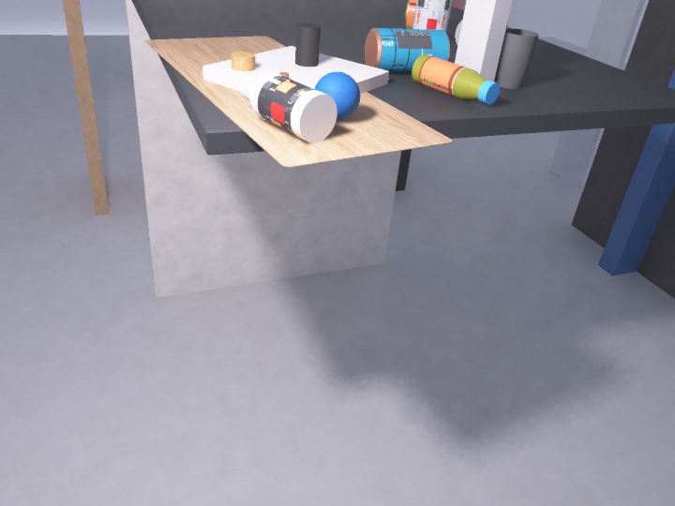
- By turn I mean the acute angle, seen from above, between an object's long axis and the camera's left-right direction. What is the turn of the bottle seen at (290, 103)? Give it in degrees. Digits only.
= 47
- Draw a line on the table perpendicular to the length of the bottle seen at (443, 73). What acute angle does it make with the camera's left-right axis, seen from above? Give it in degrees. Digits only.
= 43
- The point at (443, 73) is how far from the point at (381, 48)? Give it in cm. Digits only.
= 11
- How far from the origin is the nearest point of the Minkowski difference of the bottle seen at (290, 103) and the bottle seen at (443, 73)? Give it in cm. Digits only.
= 25
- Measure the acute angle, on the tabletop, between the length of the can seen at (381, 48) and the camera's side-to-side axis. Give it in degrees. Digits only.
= 17
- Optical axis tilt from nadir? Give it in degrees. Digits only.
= 58
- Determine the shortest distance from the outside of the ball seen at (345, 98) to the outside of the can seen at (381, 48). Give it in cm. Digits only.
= 19
